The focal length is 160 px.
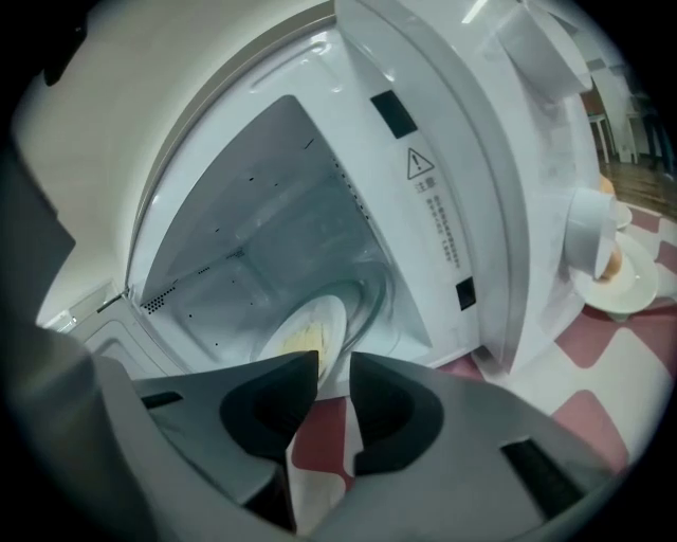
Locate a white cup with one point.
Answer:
[587,229]

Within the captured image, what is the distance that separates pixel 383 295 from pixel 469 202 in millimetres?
140

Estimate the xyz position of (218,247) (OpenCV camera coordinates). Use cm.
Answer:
(-21.5, -4.0, 24.6)

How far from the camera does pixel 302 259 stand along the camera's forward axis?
0.354 metres

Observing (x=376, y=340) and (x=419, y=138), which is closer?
(x=419, y=138)

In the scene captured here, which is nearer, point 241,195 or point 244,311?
point 241,195

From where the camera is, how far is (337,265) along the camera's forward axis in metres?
0.352

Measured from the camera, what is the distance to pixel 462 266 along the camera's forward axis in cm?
7.2

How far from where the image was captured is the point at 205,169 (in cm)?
6.2

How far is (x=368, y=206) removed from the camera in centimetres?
6.6

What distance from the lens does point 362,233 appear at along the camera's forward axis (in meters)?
0.321

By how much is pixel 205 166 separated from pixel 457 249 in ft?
0.450

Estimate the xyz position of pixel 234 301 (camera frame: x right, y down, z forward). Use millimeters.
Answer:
(-215, 66, 293)

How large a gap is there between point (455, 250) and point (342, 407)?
175 millimetres

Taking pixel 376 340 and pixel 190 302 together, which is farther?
pixel 190 302

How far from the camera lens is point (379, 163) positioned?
2.29 inches

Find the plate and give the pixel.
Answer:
[300, 332]

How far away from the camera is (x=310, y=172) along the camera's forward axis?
0.704ft

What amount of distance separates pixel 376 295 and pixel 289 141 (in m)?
0.175
